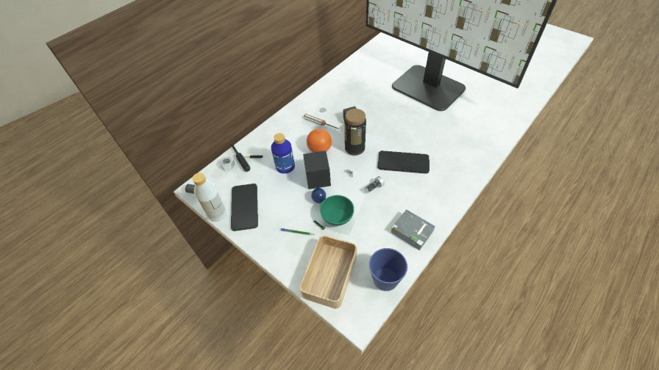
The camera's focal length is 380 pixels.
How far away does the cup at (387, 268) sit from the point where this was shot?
940 millimeters
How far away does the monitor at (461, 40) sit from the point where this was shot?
1144 millimeters
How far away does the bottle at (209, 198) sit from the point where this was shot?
967 millimeters
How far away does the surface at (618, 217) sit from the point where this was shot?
1950 millimeters
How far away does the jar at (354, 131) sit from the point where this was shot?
1085 millimeters
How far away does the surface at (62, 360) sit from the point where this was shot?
1645 millimeters
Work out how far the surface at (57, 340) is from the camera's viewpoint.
1700 millimeters
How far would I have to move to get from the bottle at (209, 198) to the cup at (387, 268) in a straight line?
484 millimeters
